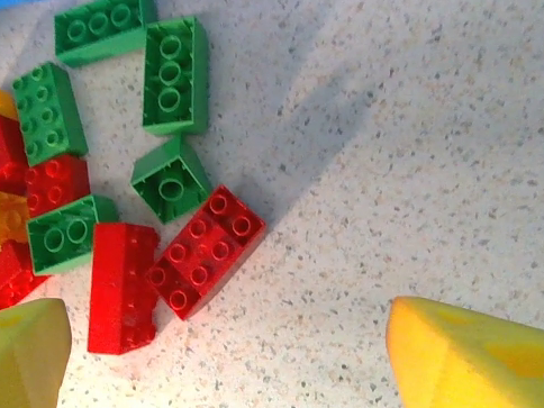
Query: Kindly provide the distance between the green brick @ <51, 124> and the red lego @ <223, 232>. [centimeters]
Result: approx 13.0 centimeters
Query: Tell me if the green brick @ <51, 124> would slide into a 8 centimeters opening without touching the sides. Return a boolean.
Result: true
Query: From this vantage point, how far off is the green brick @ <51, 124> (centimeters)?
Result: Looks like 26.9 centimeters.
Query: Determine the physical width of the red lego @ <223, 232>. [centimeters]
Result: 3.3 centimeters
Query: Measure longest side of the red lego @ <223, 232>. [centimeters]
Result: Best guess, 6.3 centimeters.
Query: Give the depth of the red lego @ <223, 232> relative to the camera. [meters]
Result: It's 0.218 meters away.
